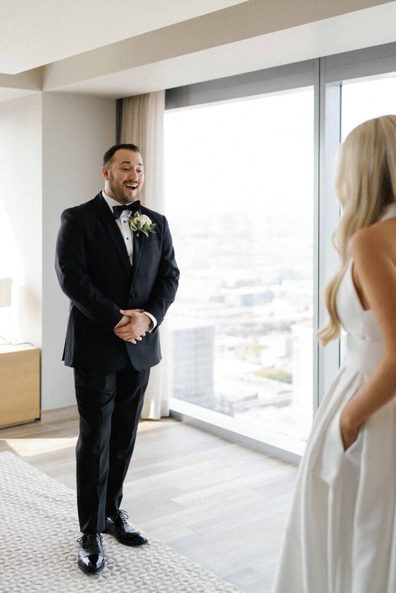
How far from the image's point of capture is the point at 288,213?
14.3 feet

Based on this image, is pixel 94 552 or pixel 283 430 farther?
pixel 283 430

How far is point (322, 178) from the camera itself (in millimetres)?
3957

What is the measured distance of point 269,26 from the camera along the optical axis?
3.28 metres

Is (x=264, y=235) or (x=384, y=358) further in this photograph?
(x=264, y=235)

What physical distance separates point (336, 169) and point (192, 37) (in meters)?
2.38

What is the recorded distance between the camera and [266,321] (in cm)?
458

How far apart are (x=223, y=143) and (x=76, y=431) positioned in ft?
7.94

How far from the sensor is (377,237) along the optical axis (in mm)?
1543

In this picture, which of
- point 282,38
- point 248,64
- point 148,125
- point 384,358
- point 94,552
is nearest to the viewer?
point 384,358

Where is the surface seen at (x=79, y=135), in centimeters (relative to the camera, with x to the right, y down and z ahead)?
(-94, -127, 518)

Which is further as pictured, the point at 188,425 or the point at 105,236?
the point at 188,425

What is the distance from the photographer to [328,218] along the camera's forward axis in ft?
13.0

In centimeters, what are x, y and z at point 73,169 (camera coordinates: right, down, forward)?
(-98, -100, 517)

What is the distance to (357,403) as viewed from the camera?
5.31 ft

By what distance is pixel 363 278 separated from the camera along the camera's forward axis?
1.55 m

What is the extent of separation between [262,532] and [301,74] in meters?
2.66

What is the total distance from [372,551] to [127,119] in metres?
4.30

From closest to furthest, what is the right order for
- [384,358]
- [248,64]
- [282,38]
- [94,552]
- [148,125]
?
[384,358] → [94,552] → [282,38] → [248,64] → [148,125]

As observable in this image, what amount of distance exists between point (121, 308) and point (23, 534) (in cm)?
123

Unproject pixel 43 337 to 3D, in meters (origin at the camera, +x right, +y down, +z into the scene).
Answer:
(-1.21, 0.32, 5.10)

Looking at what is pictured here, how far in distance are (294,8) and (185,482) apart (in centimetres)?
268

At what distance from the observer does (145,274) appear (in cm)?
307
